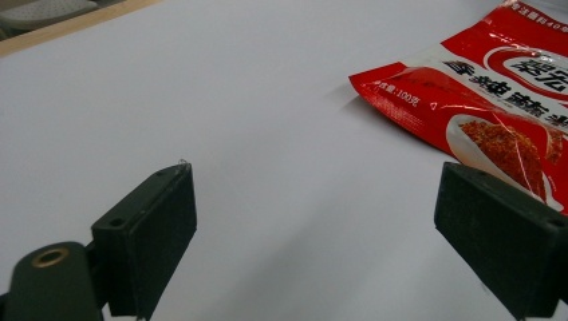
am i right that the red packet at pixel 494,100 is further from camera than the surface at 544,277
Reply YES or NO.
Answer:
YES
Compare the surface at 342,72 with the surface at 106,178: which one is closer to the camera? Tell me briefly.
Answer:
The surface at 106,178, it seems.
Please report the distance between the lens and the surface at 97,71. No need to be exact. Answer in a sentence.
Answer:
It's roughly 263 mm from the lens.
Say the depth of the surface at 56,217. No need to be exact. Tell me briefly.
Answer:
Roughly 173 mm.
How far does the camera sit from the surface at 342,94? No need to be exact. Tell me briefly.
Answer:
Looks like 232 mm.
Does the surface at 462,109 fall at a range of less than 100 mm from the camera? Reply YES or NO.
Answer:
NO
